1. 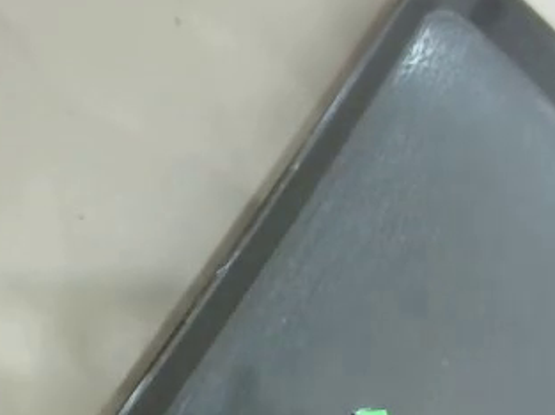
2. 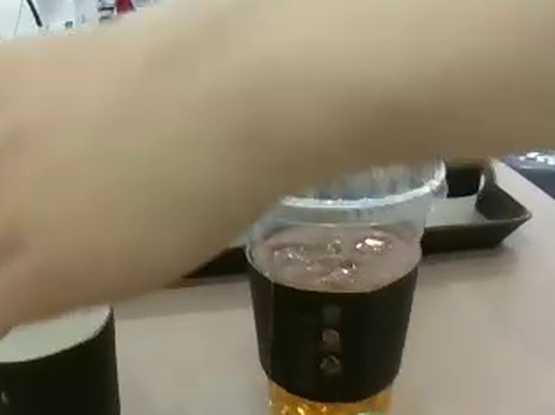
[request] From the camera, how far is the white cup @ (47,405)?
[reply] 0.243 m
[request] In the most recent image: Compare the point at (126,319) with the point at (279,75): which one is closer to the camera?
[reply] the point at (279,75)
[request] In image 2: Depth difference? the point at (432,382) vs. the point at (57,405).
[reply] 0.116 m
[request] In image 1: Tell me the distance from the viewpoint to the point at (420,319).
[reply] 0.280 m
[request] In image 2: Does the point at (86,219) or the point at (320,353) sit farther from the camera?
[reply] the point at (320,353)
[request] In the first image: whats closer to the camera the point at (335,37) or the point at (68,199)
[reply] the point at (68,199)
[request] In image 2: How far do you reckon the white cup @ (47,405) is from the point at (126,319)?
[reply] 0.187 m
